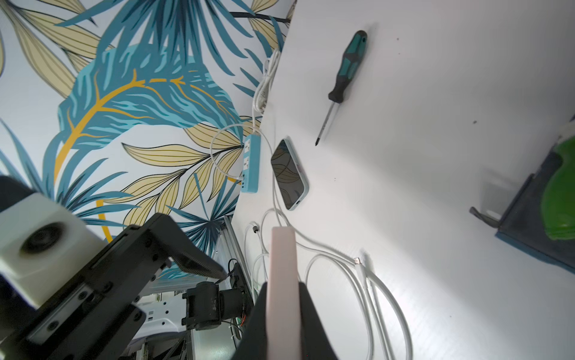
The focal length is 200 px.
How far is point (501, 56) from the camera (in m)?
0.188
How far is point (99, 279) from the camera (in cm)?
18.6
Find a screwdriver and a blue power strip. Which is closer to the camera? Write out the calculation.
Screwdriver: pixel (352, 58), depth: about 30.7 cm
Blue power strip: pixel (250, 174), depth: about 57.1 cm
Depths: 30.7 < 57.1
Closer to the camera: screwdriver
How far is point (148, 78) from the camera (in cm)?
51.3
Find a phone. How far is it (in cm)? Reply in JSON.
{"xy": [290, 178], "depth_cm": 42.8}
